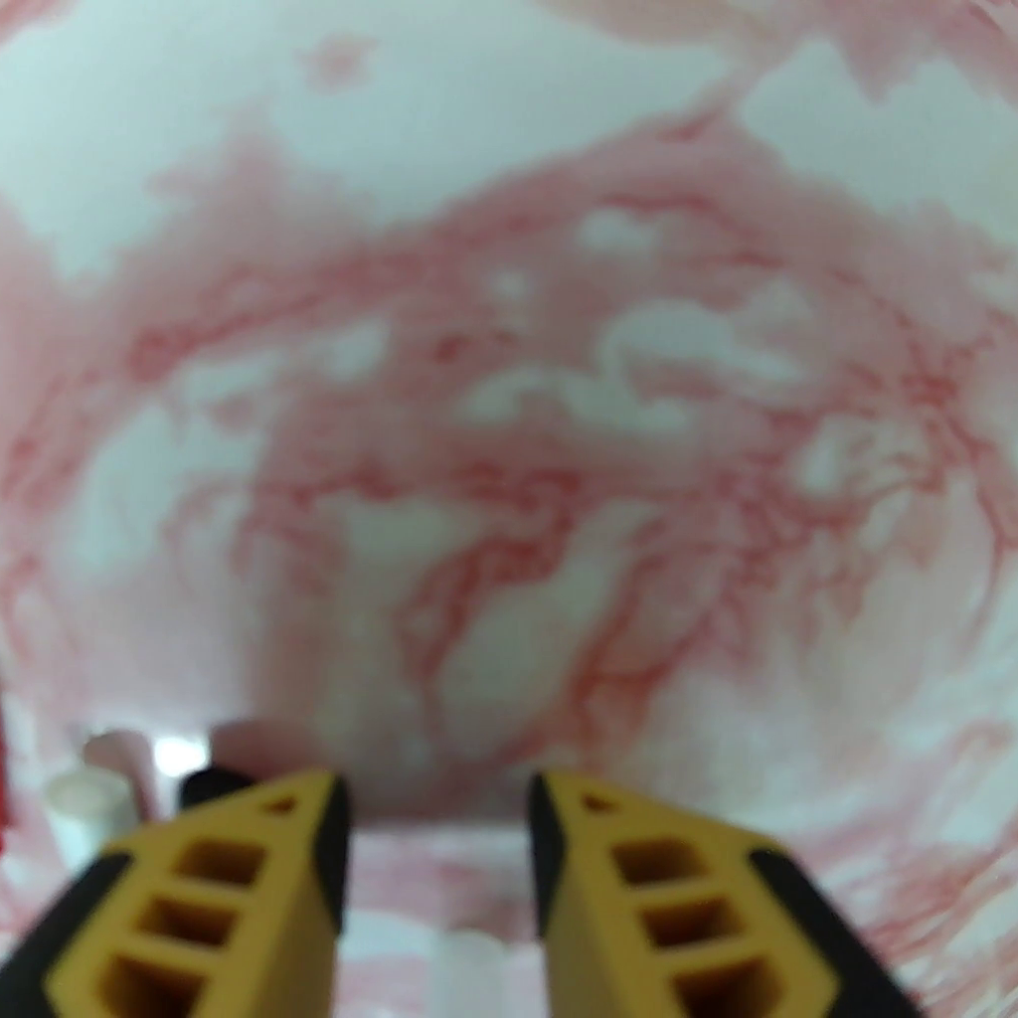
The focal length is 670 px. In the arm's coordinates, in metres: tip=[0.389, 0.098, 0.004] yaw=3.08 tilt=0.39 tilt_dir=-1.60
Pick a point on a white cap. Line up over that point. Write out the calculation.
White cap: at (88, 803)
Spot straight below the gripper: (456, 793)
Offset right in the picture ≈ -0.059 m
Offset up in the picture ≈ -0.003 m
Picture right, in the arm's axes = (cos(yaw), sin(yaw)) = (cos(3.08), sin(3.08)) = (-0.998, 0.062)
Picture up, in the arm's axes = (-sin(yaw), cos(yaw)) = (-0.062, -0.998)
Move = offset right * picture right + offset up * picture up = -0.059 * (-0.998, 0.062) + (-0.003) * (-0.062, -0.998) = (0.059, -0.001) m
New position = tip + move = (0.389, 0.098) + (0.059, -0.001) = (0.448, 0.097) m
Distance to move = sqrt(0.059^2 + (-0.001)^2) = 0.059 m
Lined up already (within 0.02 m)? 0.059 >= 0.02, so no
